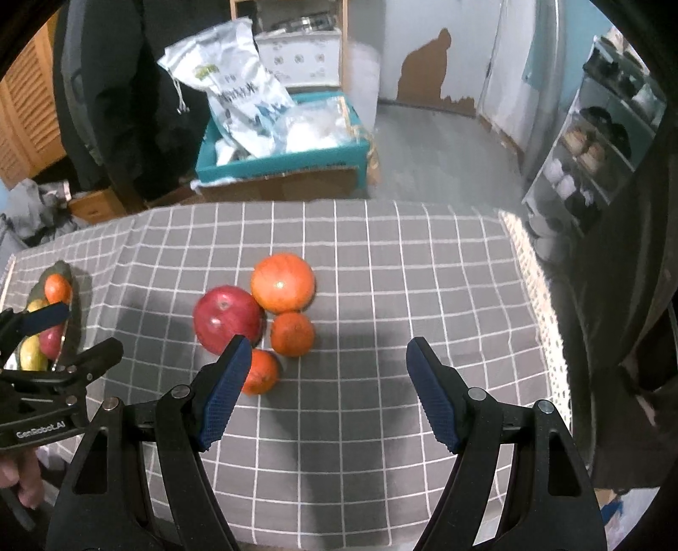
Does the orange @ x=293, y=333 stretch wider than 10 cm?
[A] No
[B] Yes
A
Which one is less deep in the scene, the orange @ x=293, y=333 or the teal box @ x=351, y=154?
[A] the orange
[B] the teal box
A
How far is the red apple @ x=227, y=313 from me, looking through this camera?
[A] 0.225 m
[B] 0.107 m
A
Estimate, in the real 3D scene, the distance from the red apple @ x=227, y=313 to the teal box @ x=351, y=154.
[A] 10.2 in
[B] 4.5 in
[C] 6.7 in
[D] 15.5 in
D
